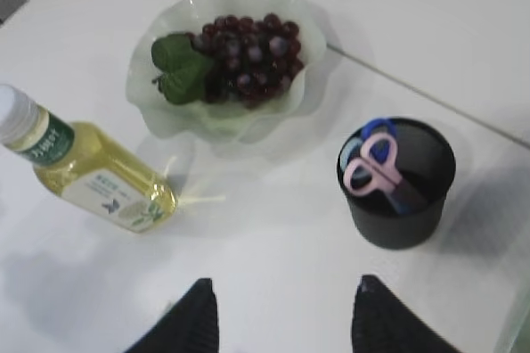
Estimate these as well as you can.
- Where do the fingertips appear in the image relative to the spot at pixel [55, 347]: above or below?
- above
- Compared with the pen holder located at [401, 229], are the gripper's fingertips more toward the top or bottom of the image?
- bottom
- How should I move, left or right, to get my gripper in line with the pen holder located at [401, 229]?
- right
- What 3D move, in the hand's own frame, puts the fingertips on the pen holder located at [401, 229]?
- 9.3 cm to the right, then 8.5 cm down, then 18.8 cm forward
